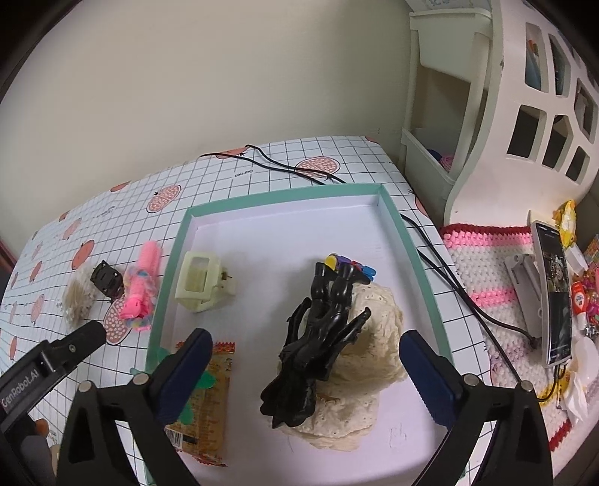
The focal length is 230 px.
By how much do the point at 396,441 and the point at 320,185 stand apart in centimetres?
25.4

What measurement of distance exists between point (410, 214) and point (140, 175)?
0.534m

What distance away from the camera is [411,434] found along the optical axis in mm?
123

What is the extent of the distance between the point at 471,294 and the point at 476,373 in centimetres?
8.7

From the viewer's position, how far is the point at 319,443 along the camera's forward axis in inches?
4.58

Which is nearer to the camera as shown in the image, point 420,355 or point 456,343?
point 420,355

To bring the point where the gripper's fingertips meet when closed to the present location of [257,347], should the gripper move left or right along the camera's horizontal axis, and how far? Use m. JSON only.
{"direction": "left", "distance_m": 0.038}

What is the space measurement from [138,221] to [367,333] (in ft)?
1.192

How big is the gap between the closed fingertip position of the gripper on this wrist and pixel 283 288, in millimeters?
81

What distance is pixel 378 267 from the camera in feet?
0.696

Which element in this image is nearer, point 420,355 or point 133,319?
point 420,355

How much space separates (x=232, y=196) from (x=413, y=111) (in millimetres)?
405

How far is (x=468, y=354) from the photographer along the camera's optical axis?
0.155 m

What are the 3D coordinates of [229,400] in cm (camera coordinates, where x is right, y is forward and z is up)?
(-5.8, 15.2, -10.7)

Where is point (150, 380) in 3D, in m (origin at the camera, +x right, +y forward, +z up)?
(-0.054, 0.061, -0.042)

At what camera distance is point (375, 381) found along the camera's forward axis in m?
0.123

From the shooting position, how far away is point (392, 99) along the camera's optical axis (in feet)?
1.180

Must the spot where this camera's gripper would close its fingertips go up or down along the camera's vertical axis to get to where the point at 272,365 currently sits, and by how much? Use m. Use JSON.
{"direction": "down", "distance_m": 0.043}

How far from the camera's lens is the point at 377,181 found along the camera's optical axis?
0.299 m

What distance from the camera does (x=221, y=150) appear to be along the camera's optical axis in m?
0.435

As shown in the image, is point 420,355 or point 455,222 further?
point 455,222

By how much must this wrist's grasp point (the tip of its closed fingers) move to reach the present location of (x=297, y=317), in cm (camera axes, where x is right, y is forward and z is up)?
(-0.5, 2.2, 0.1)

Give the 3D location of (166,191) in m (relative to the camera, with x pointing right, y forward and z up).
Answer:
(-0.239, 0.337, 0.127)

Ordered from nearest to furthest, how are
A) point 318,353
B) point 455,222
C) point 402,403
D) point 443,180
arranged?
point 318,353
point 402,403
point 455,222
point 443,180

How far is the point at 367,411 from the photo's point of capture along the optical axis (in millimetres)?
120

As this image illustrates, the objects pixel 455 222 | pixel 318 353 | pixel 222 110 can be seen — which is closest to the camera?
pixel 318 353

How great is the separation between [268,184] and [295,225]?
0.332 feet
